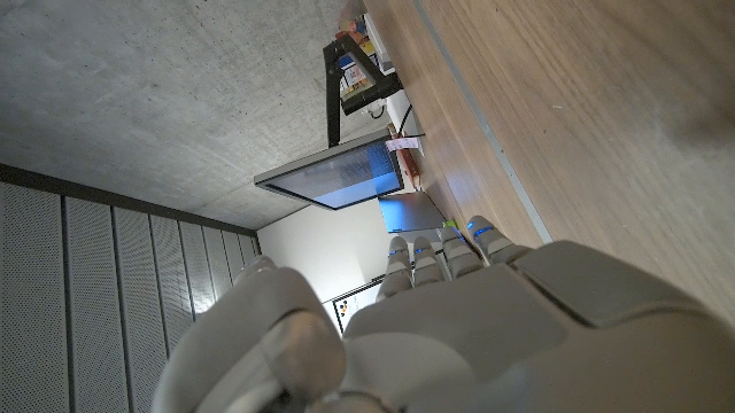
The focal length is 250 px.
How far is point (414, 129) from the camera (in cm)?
83.6
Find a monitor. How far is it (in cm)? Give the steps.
Location: (348, 173)
Endpoints: (285, 195), (396, 158)
Size in the image = √((396 − 285)² + (195 − 158)²) = 117 px
Real size ≈ 35.7 cm
Depth = focal length × real size / size in the image = 250 × 35.7 / 117 = 76.3 cm
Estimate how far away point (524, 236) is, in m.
0.30
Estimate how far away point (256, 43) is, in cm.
104.4
